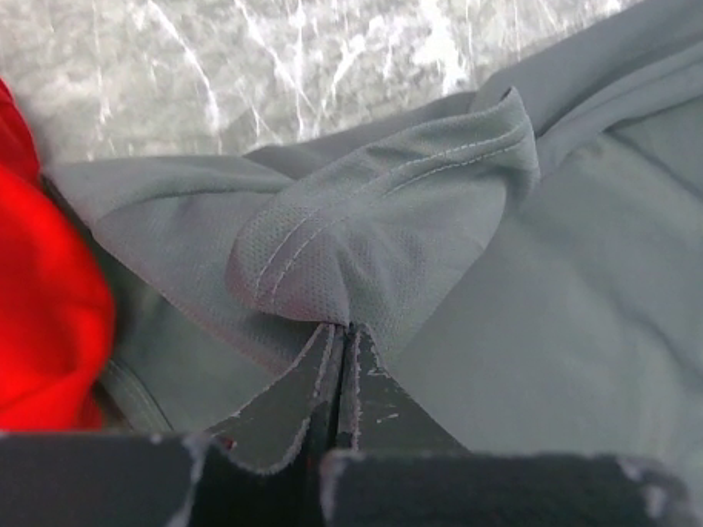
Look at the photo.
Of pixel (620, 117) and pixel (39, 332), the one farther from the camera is pixel (620, 117).
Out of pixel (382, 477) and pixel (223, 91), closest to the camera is pixel (382, 477).
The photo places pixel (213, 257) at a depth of 211 mm.
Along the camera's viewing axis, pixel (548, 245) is 314 mm out.
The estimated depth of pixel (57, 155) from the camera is 254 mm.
